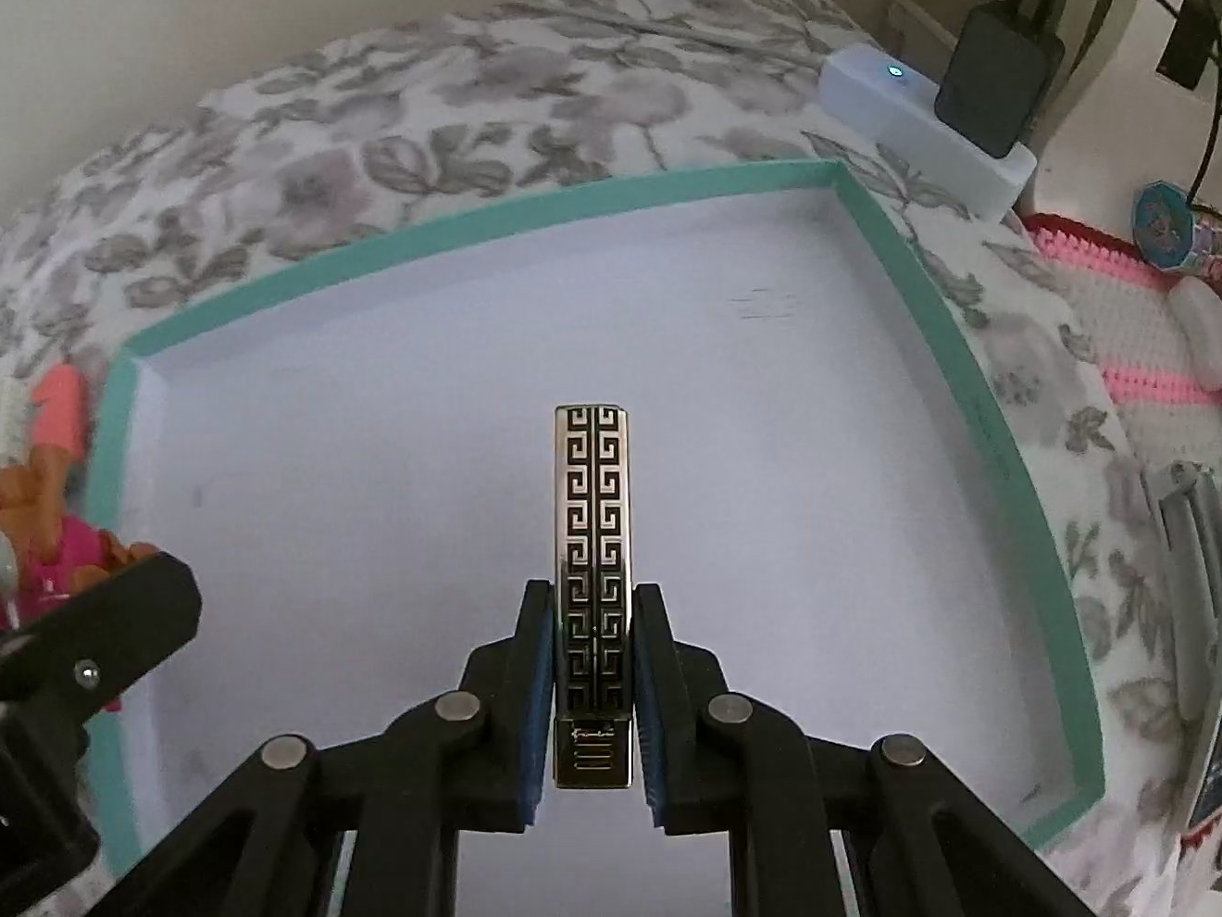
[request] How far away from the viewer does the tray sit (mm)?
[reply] 169mm
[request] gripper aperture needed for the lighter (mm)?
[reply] 15mm
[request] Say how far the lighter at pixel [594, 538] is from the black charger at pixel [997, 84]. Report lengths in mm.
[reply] 245mm
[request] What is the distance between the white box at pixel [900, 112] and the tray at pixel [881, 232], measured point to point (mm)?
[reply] 102mm
